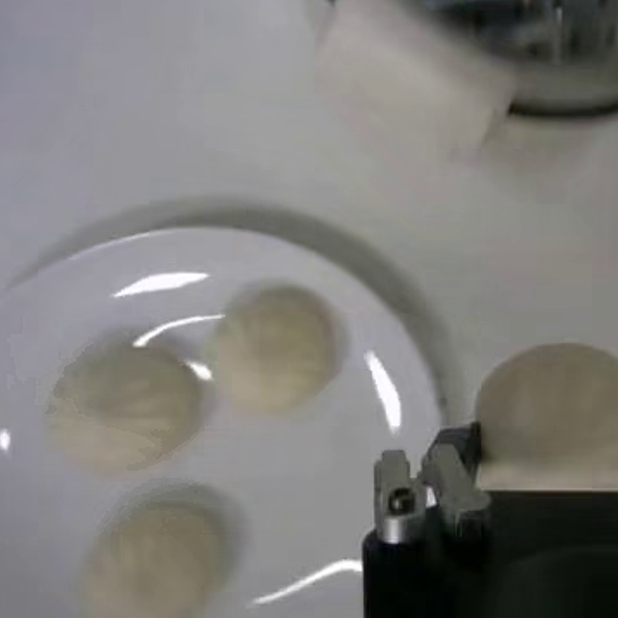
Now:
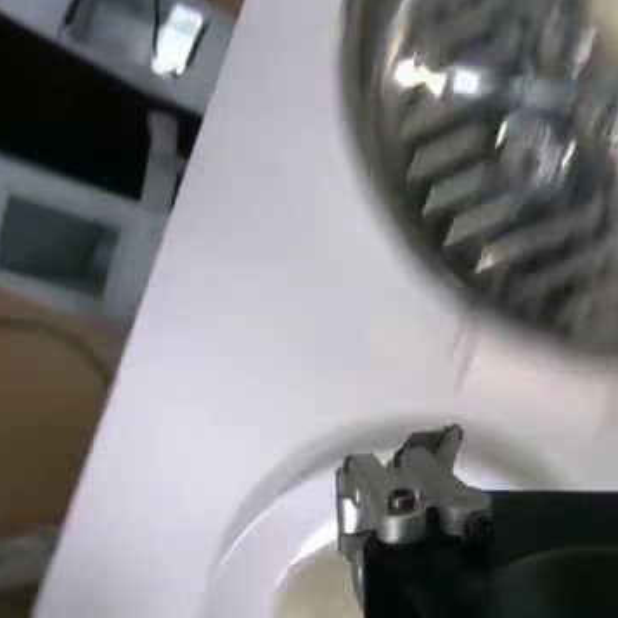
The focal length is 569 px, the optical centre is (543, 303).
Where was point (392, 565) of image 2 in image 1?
on the gripper
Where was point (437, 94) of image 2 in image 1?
out of view
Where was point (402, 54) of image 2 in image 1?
out of view
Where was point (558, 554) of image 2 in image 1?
on the gripper
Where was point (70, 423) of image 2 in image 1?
out of view
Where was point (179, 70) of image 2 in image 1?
out of view
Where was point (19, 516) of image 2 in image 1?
out of view
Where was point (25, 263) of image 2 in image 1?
out of view
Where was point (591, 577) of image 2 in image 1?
on the gripper
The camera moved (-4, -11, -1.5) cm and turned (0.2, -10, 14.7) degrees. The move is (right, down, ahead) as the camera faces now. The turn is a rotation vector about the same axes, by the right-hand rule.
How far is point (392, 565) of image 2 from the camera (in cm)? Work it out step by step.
Match in image 1: it moves with the camera, so can't triangulate
Depth ≈ 13.3 cm
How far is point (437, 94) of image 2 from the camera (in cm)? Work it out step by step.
Match in image 1: out of view, so can't triangulate
Depth ≈ 34.3 cm
